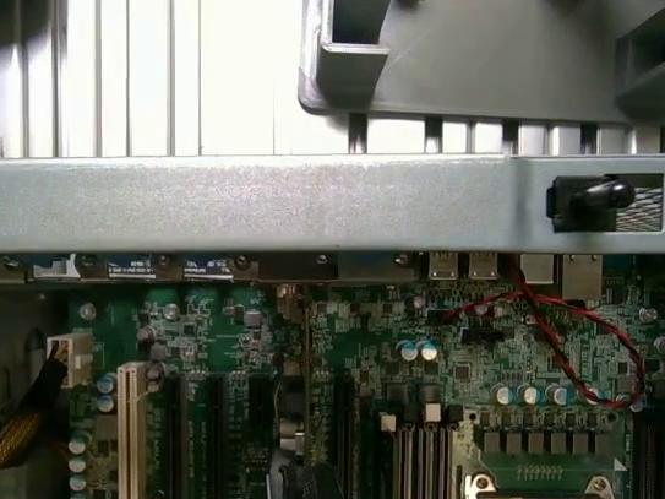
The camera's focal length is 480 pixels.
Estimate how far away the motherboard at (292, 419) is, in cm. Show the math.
Real size ≈ 27.5 cm
Endpoints: (69, 409), (632, 435)
Size in pixels = √((632 - 69)² + (435 - 409)²) = 564 px
Distance from the camera = focal length · real size / size in pixels = 480 · 27.5 / 564 = 23.4 cm
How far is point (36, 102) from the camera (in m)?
0.256
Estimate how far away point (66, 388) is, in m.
0.239
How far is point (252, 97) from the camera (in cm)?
25.0
